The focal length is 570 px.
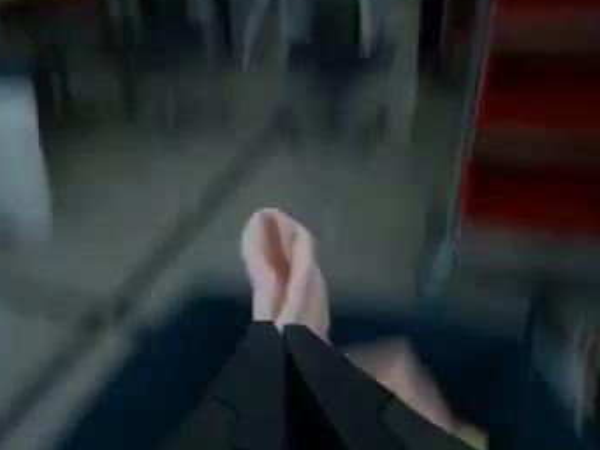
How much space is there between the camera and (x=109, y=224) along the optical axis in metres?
2.538

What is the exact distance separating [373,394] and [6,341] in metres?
2.178

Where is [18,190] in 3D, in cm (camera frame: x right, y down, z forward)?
(-118.2, -14.5, 228.2)

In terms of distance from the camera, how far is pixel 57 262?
2.315 metres

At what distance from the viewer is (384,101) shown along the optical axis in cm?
309.1

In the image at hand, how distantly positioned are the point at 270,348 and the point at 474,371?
1.313 ft

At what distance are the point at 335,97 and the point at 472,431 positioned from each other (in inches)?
110.76

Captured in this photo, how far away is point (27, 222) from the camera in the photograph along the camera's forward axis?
2.352 meters

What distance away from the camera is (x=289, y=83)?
3.174 metres

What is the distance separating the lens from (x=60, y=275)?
7.375 ft

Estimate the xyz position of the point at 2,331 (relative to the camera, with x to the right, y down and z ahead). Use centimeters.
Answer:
(-109.6, 39.1, 197.3)

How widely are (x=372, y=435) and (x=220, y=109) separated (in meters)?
3.403

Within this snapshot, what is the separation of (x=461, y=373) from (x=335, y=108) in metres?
2.785

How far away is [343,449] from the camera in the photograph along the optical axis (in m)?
0.069

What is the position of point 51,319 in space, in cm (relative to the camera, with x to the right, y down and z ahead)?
(-92.9, 35.1, 202.8)

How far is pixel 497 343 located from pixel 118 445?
0.285 meters

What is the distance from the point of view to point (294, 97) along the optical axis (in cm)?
316.8

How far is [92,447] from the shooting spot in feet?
1.139
